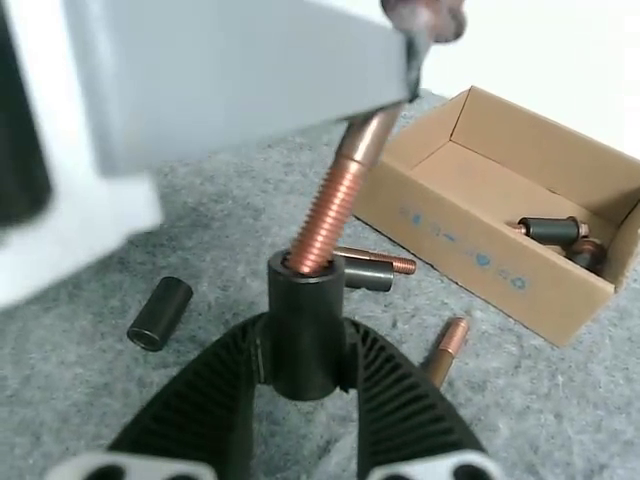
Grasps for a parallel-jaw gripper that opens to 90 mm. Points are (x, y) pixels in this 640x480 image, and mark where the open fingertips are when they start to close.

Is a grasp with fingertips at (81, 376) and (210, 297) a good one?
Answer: No

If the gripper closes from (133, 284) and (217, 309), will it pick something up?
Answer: Yes

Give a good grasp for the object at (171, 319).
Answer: [[125, 305], [201, 327]]

